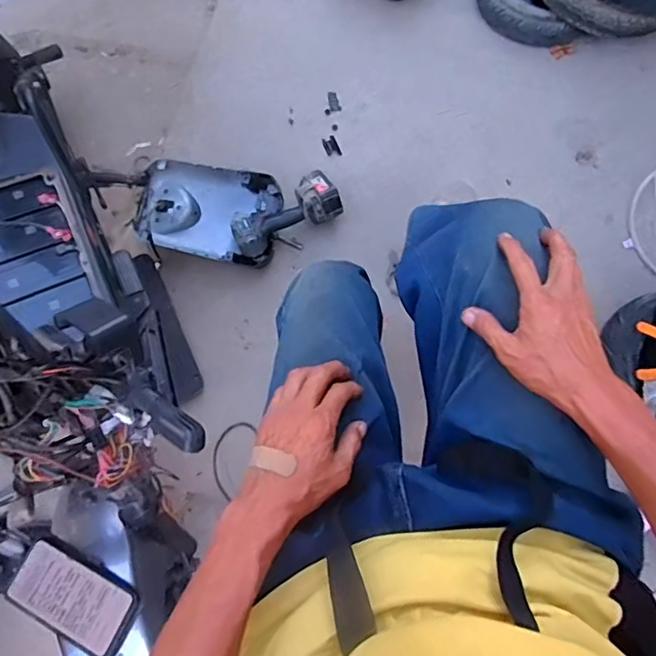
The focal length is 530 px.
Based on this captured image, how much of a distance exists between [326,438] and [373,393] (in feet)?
0.38

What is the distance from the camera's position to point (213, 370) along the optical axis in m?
1.14

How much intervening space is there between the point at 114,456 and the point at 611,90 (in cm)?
127.2

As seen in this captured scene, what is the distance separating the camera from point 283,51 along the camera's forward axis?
1.25m

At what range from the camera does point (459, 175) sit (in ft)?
3.87

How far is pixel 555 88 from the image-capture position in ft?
3.85

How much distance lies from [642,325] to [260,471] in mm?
767

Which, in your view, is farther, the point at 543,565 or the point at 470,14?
the point at 470,14

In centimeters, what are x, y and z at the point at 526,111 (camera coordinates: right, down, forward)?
(46.6, -51.0, 117.3)

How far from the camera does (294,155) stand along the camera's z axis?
4.015ft

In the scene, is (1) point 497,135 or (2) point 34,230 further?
(1) point 497,135

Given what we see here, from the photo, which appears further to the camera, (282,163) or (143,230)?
(282,163)

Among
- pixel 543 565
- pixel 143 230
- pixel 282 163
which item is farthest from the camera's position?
pixel 282 163

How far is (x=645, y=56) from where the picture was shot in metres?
1.15

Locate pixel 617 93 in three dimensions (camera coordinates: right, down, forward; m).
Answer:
(0.683, -0.553, 1.163)

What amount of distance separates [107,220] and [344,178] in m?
0.56

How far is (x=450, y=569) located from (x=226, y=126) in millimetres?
1104

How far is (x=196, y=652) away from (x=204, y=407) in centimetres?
74.8

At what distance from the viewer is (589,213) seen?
1115 millimetres

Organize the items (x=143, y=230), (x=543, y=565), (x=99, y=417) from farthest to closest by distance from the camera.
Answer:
(x=143, y=230), (x=99, y=417), (x=543, y=565)

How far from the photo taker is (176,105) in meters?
1.26

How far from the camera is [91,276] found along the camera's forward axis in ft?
2.98

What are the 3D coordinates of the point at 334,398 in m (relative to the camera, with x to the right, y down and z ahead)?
(0.007, 0.066, 0.529)
